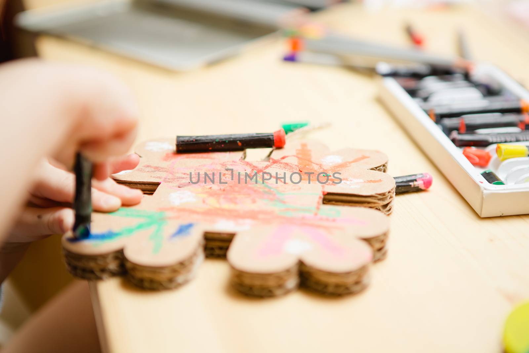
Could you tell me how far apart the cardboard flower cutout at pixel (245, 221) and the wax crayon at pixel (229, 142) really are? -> about 80 millimeters
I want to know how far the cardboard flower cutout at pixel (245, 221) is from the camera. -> about 356 millimeters
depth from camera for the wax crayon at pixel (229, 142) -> about 419 millimeters
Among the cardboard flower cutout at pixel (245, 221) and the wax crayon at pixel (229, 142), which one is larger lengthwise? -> the cardboard flower cutout
